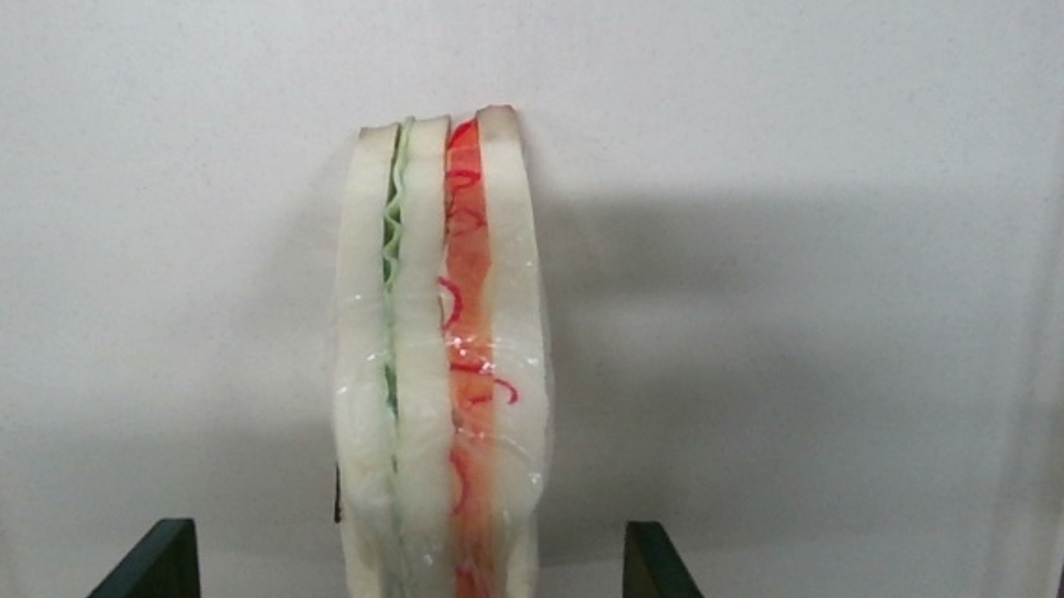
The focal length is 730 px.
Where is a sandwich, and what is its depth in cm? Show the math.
Location: (445, 423)
Edges: (333, 421), (550, 421)
Size in pixels = 550 − 333 = 217 px
Real size ≈ 4.9 cm
Distance = focal length × real size ÷ size in pixels = 730 × 4.9 ÷ 217 = 16.5 cm
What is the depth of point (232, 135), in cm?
21.4
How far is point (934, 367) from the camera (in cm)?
23.0
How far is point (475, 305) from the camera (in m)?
0.175
